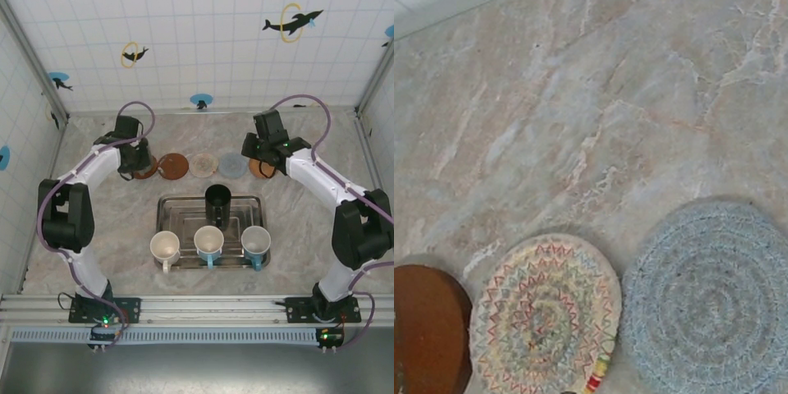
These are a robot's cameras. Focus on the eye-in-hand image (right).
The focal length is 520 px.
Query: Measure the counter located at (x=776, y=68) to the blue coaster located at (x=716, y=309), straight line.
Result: roughly 13.7cm
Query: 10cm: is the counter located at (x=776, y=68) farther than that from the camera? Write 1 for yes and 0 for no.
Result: 1
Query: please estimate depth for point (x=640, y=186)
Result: roughly 30.4cm
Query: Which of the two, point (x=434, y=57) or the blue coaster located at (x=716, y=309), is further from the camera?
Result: point (x=434, y=57)
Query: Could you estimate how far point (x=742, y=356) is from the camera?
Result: roughly 23.9cm
